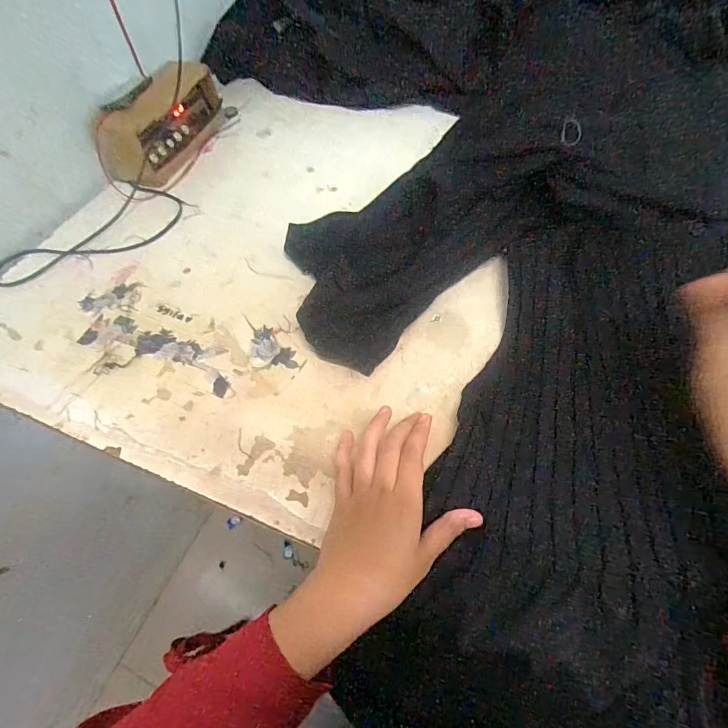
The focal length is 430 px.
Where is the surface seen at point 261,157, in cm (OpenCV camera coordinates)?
(-14.3, -29.0, 60.3)

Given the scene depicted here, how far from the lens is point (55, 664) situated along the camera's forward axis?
81.4 centimetres

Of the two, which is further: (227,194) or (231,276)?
(227,194)

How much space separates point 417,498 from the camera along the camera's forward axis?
300mm

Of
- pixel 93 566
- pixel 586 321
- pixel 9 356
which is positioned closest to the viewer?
pixel 586 321

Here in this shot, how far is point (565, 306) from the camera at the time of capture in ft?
1.278

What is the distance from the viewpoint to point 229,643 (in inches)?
11.44

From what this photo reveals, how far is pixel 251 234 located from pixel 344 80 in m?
0.345

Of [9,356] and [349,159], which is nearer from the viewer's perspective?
[9,356]

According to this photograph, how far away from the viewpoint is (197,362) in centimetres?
42.2

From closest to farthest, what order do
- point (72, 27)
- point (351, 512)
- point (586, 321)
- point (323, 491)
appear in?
point (351, 512) → point (323, 491) → point (586, 321) → point (72, 27)

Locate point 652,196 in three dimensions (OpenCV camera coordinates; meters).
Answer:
(0.281, -0.164, 0.421)

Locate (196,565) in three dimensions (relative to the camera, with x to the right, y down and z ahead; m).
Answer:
(-0.398, 0.479, 1.024)

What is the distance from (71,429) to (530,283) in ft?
1.454

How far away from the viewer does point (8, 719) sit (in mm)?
754

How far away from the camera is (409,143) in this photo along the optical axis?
57.7cm

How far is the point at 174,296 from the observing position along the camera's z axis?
468mm

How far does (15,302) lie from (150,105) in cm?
29.4

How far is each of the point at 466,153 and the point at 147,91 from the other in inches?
16.05

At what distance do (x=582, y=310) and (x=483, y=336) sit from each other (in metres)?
0.087

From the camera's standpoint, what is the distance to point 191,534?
1019 millimetres

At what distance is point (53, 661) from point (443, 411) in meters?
0.944

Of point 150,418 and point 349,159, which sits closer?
point 150,418
